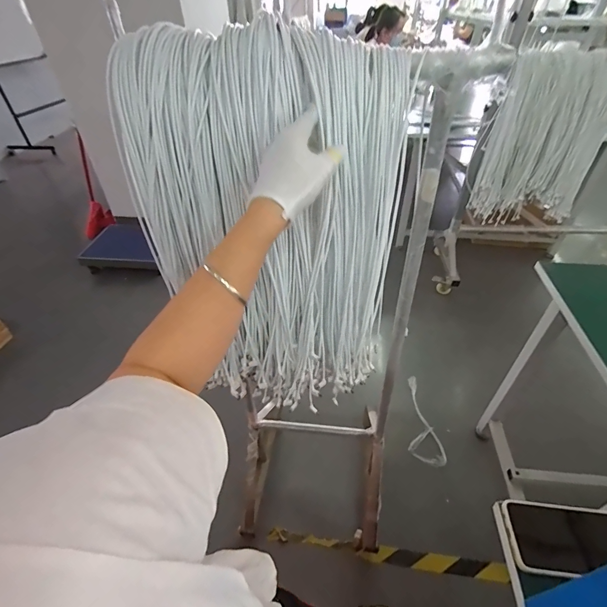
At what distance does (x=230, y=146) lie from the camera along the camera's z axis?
429mm

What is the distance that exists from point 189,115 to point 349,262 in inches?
11.29

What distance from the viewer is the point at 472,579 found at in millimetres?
980

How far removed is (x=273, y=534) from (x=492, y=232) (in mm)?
1727

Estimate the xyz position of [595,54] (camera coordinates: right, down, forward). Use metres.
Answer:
(1.085, -0.923, 1.274)

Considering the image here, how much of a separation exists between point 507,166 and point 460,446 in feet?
3.976

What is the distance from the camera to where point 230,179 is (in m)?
0.448

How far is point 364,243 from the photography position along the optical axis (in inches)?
20.12

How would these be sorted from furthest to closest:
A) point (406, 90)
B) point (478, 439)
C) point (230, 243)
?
point (478, 439) → point (406, 90) → point (230, 243)

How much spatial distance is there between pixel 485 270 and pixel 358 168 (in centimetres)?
183.6

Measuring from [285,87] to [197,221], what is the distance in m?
0.206

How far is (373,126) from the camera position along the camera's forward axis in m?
0.421

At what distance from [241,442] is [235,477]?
0.095 meters

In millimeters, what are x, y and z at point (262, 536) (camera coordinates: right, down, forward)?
(-132, 757, 1114)

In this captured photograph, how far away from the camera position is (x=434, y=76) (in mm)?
402

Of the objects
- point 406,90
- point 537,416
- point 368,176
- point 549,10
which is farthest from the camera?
point 549,10

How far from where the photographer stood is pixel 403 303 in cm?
66.0

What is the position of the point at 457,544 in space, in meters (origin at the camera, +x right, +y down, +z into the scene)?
(0.476, 0.741, 1.057)

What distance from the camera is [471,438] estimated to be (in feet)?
4.265

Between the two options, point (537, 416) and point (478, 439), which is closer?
point (537, 416)

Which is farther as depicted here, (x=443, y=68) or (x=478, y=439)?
(x=478, y=439)

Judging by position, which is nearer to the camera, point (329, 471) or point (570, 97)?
point (329, 471)

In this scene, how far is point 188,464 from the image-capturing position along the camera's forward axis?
237 millimetres
